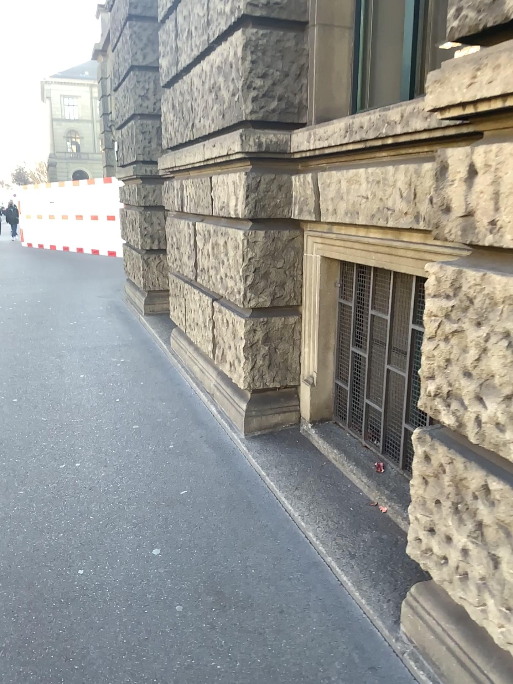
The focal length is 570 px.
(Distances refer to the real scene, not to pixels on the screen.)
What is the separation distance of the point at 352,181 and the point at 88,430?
2334mm

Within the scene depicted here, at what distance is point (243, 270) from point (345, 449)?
3.86ft

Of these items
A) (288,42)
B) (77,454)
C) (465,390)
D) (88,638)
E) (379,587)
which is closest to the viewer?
(465,390)

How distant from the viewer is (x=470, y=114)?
1.47m

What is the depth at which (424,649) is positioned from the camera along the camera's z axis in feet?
5.83

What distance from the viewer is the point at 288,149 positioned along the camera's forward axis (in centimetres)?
300

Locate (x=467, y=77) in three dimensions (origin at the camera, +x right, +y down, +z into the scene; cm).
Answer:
(51, -62, 137)

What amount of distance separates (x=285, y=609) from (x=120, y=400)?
2.48 meters

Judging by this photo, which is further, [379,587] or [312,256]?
[312,256]

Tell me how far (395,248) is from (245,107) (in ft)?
4.45

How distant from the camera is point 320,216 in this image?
2.99 meters

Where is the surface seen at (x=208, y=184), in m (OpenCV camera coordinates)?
(-0.31, -0.99, 3.75)

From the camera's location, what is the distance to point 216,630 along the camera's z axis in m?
2.01

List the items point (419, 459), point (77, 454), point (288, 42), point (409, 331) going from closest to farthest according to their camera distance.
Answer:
1. point (419, 459)
2. point (409, 331)
3. point (288, 42)
4. point (77, 454)

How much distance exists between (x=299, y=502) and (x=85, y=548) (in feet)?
3.28

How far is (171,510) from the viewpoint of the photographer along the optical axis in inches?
109

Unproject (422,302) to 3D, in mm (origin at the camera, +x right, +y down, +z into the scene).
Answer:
(641, -125, 2178)

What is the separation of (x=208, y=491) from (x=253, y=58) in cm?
232

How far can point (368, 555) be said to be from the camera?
2307 millimetres

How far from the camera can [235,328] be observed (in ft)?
11.2

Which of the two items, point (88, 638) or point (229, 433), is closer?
point (88, 638)

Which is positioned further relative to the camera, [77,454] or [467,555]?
[77,454]

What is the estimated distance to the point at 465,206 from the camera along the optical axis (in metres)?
1.45
